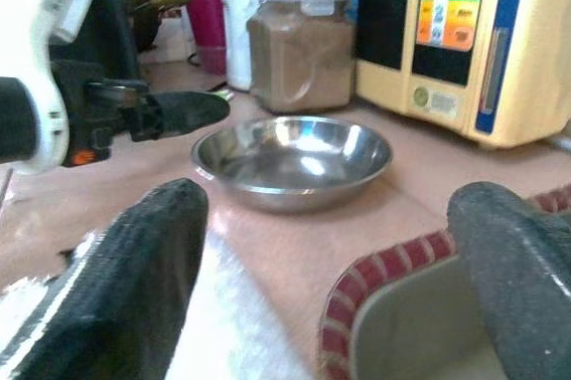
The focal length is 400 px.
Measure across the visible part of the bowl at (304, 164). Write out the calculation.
Physical span ≈ 14.4 cm
Endpoints: (194, 164), (389, 164)
Apparent span = 389 − 194 = 195 px
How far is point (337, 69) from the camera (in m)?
0.473
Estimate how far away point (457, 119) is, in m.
0.377
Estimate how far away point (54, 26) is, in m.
0.227
